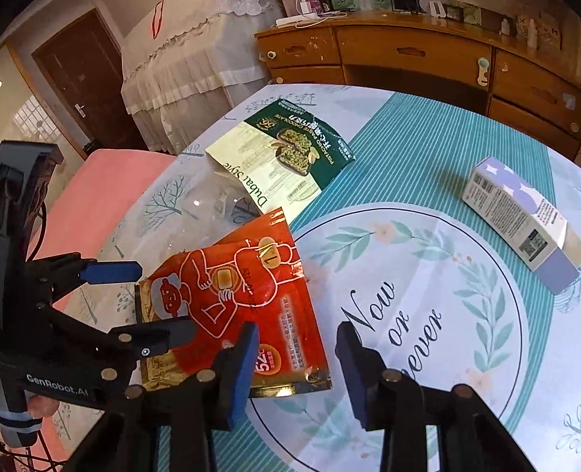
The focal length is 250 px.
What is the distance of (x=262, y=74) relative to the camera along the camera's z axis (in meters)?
0.953

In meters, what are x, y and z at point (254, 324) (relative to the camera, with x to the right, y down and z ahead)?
(-0.017, 0.041, 0.111)

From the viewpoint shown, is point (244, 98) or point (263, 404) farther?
point (244, 98)

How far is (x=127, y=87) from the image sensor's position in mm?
1377

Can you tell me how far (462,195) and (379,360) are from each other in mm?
165

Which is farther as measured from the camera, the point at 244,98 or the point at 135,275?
the point at 244,98

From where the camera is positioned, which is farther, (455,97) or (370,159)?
(455,97)

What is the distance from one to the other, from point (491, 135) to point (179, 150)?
1.666 meters

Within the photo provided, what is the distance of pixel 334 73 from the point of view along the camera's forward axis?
0.748 m

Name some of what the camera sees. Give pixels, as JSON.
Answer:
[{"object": "small white box", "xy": [517, 219]}]

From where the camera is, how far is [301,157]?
0.176 metres

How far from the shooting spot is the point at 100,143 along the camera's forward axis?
2.066 metres

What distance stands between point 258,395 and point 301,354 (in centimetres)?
3.9

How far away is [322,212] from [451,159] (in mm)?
141

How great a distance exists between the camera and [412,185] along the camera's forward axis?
0.192m

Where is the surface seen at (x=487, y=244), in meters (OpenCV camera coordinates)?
(0.145, 0.002, 0.143)

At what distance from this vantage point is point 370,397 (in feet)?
0.216

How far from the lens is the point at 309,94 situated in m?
0.342
